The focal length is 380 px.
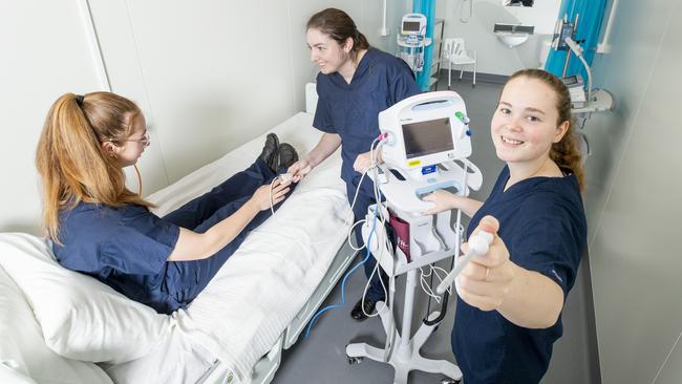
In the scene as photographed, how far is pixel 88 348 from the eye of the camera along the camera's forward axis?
102 cm

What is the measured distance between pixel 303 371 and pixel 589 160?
222 centimetres

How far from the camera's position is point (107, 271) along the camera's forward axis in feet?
4.00

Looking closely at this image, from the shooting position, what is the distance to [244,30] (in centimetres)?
226

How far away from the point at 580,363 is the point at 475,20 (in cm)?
463

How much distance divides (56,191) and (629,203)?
2.08 m

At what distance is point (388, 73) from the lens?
1581 millimetres

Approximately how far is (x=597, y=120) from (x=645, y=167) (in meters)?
1.20

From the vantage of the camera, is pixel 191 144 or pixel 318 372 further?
pixel 191 144

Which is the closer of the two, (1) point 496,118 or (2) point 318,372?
(1) point 496,118

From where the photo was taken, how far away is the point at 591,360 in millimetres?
1648

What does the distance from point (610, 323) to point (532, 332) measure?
37.5 inches

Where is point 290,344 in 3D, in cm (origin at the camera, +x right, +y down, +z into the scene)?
(-21, 64, 158)

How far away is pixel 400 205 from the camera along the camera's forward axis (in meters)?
1.11

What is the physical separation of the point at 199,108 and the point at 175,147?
254 mm

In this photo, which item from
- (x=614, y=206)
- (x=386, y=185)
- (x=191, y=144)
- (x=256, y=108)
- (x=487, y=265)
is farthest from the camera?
(x=256, y=108)

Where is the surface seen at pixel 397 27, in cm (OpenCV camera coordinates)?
(66, -193, 445)

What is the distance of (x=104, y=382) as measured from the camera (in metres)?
1.03

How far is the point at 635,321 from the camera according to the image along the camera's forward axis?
1.29 meters

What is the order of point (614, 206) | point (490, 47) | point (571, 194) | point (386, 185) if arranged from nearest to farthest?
point (571, 194)
point (386, 185)
point (614, 206)
point (490, 47)

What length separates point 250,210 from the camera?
1449 mm

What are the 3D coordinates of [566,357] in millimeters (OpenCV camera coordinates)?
(998, 732, 1682)

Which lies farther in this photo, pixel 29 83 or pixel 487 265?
pixel 29 83
